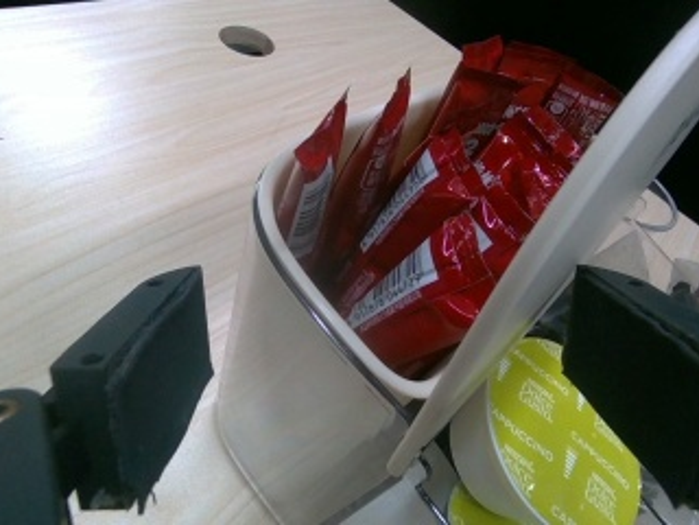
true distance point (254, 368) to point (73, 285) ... 14 cm
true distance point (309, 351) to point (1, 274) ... 19 cm
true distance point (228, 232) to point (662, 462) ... 25 cm
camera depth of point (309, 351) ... 11 cm
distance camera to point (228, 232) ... 28 cm
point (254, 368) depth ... 15 cm
